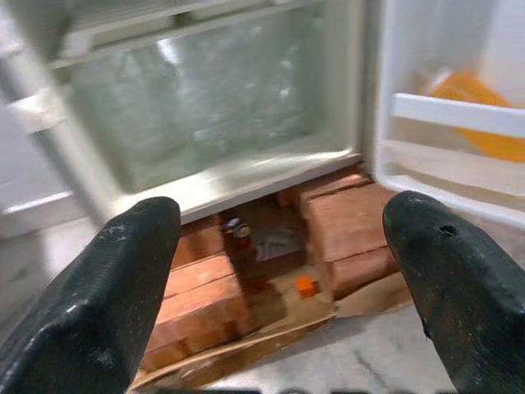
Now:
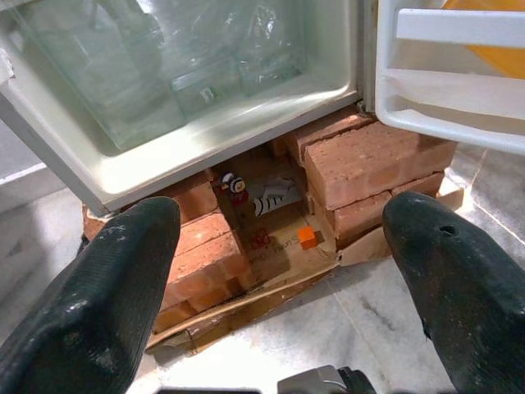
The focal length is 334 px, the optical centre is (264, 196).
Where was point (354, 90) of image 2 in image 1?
[357, 153]
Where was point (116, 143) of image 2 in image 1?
[136, 182]
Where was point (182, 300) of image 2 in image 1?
[180, 338]
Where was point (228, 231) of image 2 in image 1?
[231, 274]
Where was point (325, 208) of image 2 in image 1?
[324, 260]
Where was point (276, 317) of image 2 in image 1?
[270, 364]
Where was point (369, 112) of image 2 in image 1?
[369, 173]
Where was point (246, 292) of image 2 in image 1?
[242, 337]
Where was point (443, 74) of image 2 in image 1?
[433, 148]
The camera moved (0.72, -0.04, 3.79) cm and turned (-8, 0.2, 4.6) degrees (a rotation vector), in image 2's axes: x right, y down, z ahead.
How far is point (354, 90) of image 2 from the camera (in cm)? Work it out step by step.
Match in image 1: (357, 153)
Lens distortion: small
Without the rotation = (357, 153) rotated by (8, -0.2, -4.6) degrees = (353, 97)
Disparity in y = 97 - 90 = 7 px, too small to triangulate
Depth by eye ≈ 52.7 cm
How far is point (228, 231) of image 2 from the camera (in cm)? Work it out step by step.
Match in image 1: (231, 274)
Lens distortion: small
Without the rotation = (231, 274) rotated by (8, -0.2, -4.6) degrees = (235, 229)
Disparity in x = 235 - 228 = 7 px, too small to triangulate
Depth by eye ≈ 54.0 cm
